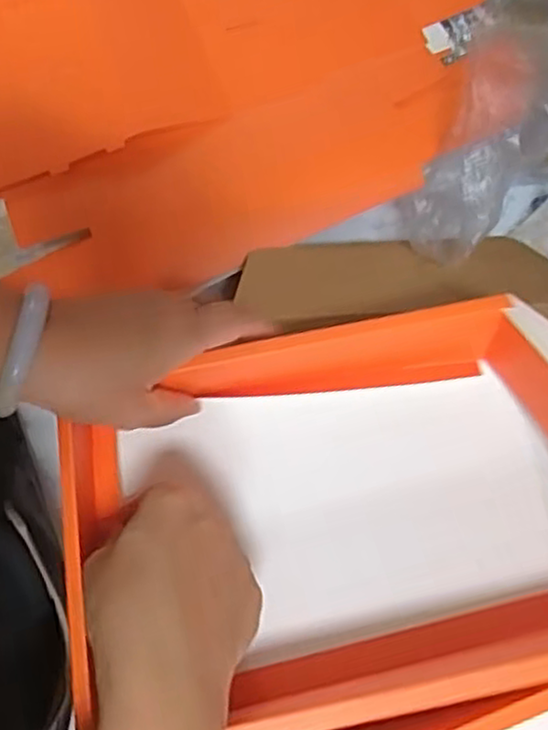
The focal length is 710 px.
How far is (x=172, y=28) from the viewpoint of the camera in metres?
0.530

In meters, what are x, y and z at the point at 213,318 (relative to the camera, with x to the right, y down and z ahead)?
(-0.031, -0.025, 0.358)

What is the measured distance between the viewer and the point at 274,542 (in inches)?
15.63

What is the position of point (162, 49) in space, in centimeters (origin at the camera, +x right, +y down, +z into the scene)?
(-8.8, -25.2, 52.8)

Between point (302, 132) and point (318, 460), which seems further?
point (302, 132)

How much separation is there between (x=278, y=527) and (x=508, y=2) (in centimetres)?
45.7

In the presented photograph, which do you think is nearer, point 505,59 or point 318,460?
point 318,460

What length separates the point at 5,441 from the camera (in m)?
0.426

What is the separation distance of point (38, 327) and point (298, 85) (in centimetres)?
32.7

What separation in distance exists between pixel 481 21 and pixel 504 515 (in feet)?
1.290

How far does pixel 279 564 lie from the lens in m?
0.393

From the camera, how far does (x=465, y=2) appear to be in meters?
0.567

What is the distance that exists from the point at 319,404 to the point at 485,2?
0.387 m

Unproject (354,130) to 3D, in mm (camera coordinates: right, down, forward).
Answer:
(61, -180, 526)

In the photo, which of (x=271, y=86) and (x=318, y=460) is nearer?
(x=318, y=460)

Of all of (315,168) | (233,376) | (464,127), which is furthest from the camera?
(315,168)

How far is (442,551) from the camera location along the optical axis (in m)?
0.399

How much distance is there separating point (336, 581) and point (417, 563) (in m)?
0.044

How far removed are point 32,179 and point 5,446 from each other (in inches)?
8.07

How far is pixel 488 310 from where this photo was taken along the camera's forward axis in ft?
1.292

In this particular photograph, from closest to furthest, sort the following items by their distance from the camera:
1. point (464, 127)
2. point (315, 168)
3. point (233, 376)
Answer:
point (233, 376), point (464, 127), point (315, 168)

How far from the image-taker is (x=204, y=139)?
0.520m

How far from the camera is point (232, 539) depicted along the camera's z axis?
1.122 feet
